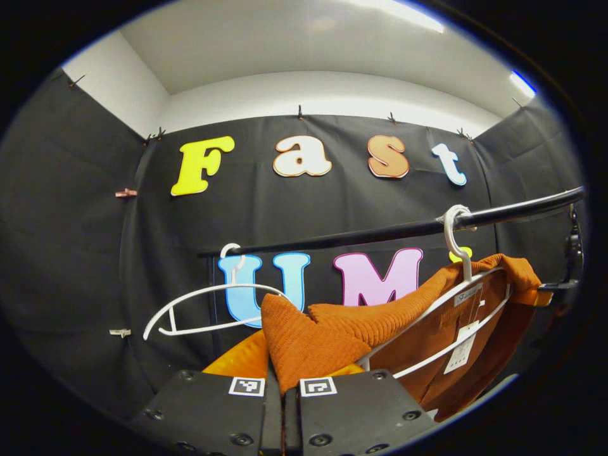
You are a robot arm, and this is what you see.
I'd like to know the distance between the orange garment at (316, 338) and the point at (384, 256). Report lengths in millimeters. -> 648mm.
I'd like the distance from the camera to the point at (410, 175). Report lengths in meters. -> 0.761m.
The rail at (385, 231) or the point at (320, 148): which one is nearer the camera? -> The rail at (385, 231).
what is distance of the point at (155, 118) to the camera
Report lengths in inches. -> 52.1in.
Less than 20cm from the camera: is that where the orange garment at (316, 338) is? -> Yes.
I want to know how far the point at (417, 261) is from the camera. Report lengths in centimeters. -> 68.0cm.
